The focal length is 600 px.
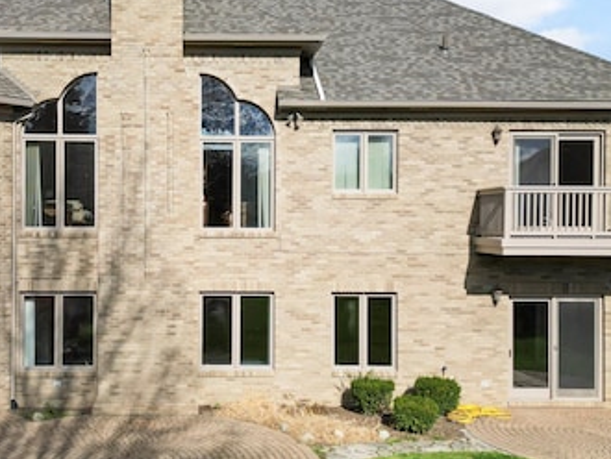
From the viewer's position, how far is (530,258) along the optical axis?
15.2m

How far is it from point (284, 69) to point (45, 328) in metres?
8.33

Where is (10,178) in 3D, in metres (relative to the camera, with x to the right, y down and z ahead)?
(-6.89, -1.19, 13.17)

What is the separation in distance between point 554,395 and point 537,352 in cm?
107

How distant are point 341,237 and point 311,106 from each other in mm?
3165

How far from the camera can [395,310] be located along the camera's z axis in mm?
14837

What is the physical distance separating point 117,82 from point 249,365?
7361 millimetres

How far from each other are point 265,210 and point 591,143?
795 centimetres

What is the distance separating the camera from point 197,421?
43.5 ft

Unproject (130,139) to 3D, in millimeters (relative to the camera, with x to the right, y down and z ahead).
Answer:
(-4108, -2109, 13605)

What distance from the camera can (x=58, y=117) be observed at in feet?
44.2

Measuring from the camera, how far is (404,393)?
1486cm

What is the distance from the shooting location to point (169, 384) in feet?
45.1

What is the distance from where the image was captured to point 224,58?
1400cm

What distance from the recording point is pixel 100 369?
13.4 meters

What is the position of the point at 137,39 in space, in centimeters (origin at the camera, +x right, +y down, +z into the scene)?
(-391, -443, 1353)

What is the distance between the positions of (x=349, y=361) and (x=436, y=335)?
2142mm

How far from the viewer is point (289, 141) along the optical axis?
14.4 meters
